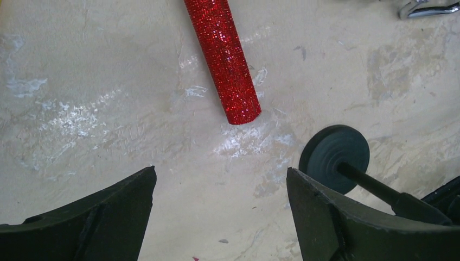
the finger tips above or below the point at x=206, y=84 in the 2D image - Below.
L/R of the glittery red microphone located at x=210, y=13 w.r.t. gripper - Left.
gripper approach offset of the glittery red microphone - 13.8 cm.
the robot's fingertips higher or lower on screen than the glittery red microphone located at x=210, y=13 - Lower.
